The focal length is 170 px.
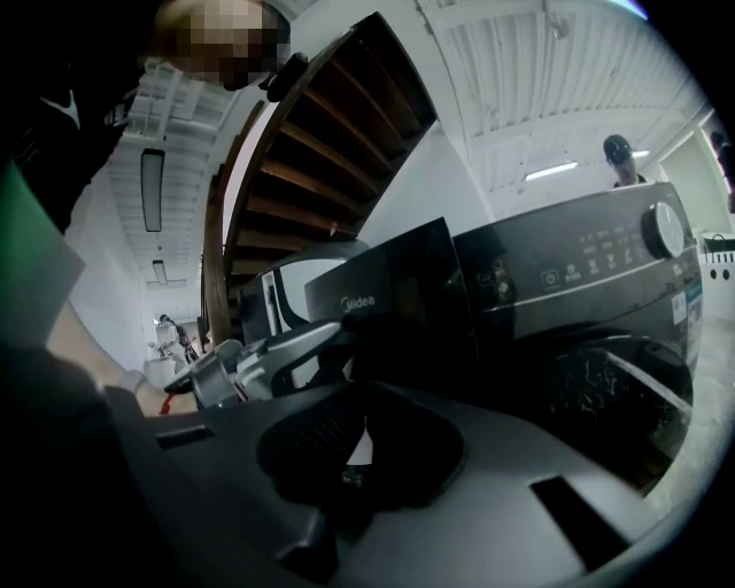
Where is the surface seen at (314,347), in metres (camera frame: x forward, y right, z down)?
(0.155, -0.053, 0.049)

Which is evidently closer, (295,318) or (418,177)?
(295,318)

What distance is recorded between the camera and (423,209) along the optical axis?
1603 mm

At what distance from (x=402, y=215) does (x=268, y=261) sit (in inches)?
55.91

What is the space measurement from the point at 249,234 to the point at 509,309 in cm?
155.8

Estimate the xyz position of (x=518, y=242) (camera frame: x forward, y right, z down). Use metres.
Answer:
(0.144, 0.154, -0.055)

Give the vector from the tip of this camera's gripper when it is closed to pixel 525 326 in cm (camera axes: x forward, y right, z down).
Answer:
(3.8, 17.0, -2.0)

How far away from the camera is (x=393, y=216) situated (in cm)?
174.4

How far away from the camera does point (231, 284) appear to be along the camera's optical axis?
4.322ft

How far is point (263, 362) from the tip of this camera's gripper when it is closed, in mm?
85

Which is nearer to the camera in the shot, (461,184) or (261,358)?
(261,358)

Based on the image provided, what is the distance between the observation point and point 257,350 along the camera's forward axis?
0.136 m

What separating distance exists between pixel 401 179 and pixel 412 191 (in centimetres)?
19.8

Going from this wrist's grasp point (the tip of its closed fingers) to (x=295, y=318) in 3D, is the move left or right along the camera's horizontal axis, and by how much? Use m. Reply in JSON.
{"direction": "left", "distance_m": 0.247}

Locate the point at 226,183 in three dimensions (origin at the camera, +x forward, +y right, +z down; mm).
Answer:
(1022, -1167, -916)

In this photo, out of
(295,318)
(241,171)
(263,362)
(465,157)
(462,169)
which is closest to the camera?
(263,362)

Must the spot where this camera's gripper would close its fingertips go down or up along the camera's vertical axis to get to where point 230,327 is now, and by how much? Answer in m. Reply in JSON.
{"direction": "down", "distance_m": 0.203}

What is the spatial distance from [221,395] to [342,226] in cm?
190.1

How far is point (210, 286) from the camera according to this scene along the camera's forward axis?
1.078 meters

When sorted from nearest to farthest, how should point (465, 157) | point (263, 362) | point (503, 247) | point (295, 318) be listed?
point (263, 362) < point (503, 247) < point (295, 318) < point (465, 157)

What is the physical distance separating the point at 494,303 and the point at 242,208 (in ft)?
4.579

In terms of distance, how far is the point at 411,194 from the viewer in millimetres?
1631

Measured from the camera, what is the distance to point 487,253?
16.3 cm

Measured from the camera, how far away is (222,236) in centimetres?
117.8

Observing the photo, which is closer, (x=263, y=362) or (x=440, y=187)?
(x=263, y=362)

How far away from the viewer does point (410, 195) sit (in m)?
1.638

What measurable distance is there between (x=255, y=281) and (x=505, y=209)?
4.793 meters
